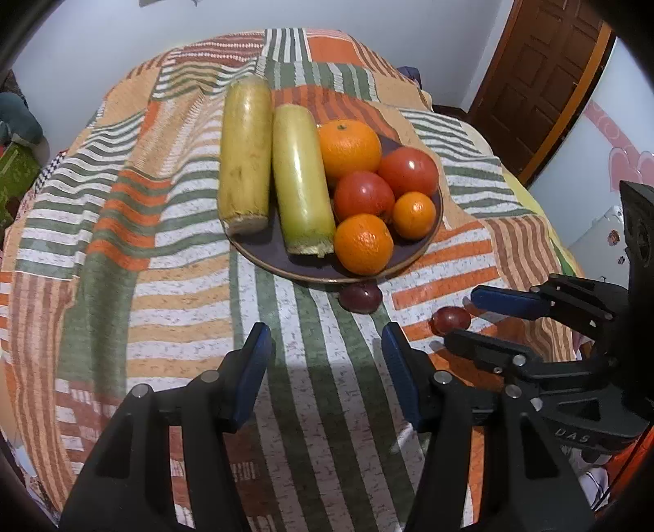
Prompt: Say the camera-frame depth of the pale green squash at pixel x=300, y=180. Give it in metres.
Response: 0.155 metres.

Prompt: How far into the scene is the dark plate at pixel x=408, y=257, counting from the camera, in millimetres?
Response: 166 millimetres.

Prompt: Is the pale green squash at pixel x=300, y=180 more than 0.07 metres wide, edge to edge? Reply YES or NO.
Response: NO.

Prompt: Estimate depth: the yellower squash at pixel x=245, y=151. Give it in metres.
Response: 0.138 metres.

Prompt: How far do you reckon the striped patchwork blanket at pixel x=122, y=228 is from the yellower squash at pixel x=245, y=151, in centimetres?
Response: 13.4 centimetres.

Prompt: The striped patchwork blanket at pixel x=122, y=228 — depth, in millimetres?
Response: 161 millimetres.

